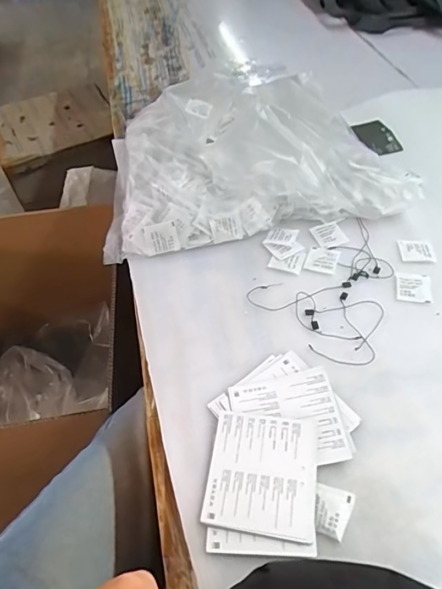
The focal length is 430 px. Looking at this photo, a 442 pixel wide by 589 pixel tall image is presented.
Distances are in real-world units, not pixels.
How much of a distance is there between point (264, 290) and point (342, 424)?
0.20m

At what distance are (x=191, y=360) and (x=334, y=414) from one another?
0.17m

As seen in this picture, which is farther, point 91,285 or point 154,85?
point 91,285

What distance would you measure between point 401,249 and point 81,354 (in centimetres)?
79.4

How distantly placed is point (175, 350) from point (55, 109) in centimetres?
165.9

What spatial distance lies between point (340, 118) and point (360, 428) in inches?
22.37

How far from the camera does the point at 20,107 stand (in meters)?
1.80

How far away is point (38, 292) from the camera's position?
117.5 centimetres

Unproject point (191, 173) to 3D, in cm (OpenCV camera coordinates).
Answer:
(-4.4, -17.8, 64.2)

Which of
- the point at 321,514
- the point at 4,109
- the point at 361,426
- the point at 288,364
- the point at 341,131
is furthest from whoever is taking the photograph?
the point at 4,109

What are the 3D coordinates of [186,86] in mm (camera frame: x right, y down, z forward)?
(-62, -369, 770)

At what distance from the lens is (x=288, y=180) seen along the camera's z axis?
0.61 m

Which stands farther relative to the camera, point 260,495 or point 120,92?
point 120,92

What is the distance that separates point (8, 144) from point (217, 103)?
3.661 ft

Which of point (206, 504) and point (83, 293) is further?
point (83, 293)

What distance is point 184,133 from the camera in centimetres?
69.6

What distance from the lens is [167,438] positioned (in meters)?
0.43

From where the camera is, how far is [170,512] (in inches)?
15.34

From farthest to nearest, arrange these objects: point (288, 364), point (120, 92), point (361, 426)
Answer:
point (120, 92) > point (288, 364) > point (361, 426)

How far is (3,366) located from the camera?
3.489 ft

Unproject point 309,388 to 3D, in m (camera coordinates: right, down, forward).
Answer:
(0.090, 0.096, 0.443)

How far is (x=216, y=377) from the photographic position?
1.550 feet

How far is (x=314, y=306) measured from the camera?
0.53 metres
